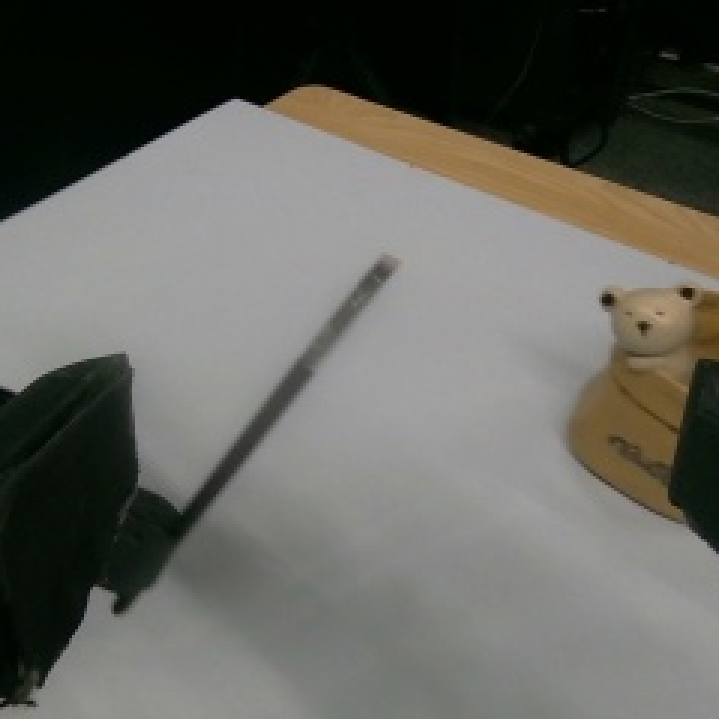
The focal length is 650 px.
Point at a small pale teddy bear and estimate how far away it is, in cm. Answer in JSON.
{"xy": [654, 310], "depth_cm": 23.6}
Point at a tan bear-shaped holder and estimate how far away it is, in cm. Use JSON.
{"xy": [627, 414], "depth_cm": 26.5}
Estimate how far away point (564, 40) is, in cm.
138.9
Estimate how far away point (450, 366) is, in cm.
35.5
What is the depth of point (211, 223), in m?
0.457
